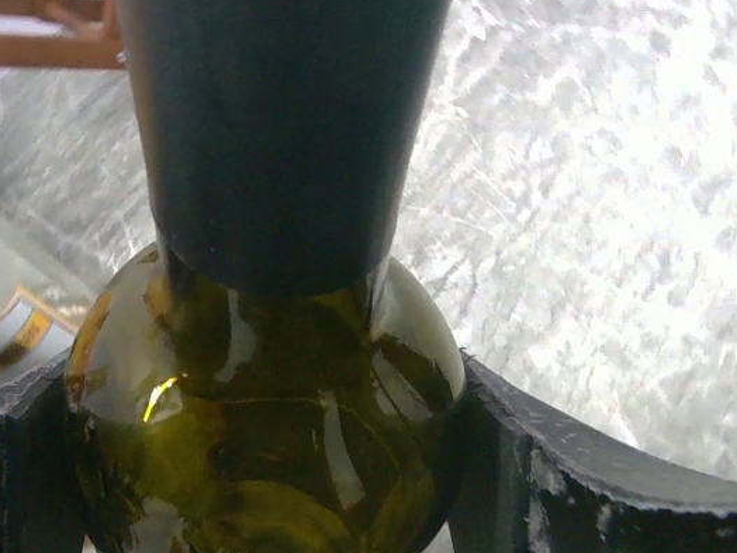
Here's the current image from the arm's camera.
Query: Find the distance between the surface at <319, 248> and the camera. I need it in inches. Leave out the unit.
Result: 2.9
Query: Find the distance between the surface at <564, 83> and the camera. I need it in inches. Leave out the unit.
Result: 16.4
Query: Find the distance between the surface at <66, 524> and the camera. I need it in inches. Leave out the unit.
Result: 4.1
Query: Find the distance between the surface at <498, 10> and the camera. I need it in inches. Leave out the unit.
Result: 18.3
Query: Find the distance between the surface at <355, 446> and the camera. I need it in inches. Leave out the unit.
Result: 3.6
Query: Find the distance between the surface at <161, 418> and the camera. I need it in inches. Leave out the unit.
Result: 3.4
